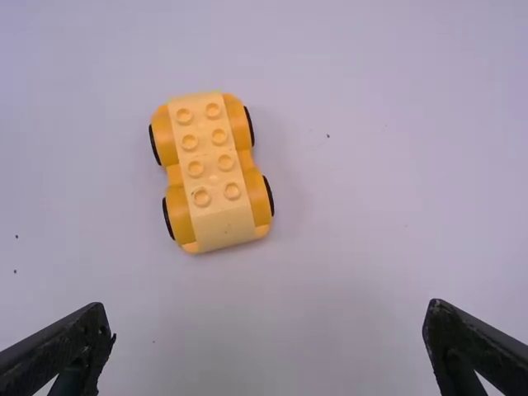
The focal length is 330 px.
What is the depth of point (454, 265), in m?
0.207
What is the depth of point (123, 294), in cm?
18.6
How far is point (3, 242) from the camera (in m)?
0.189
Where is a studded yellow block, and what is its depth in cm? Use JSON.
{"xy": [219, 200], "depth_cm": 16.7}
